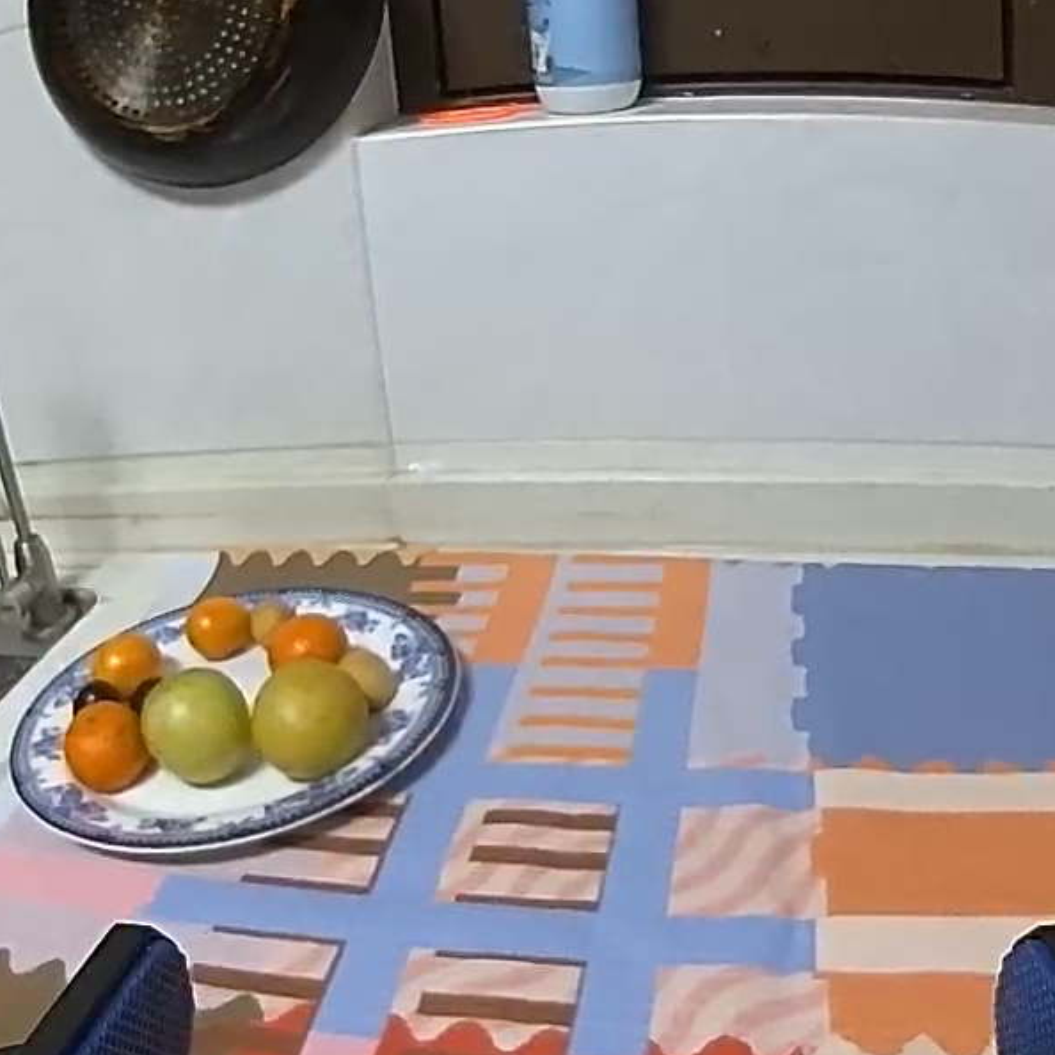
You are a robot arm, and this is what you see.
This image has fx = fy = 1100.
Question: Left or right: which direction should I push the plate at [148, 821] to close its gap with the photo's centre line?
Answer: right

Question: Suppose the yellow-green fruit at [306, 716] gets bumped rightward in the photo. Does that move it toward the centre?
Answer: yes

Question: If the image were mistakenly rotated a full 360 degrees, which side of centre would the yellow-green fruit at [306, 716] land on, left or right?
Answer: left

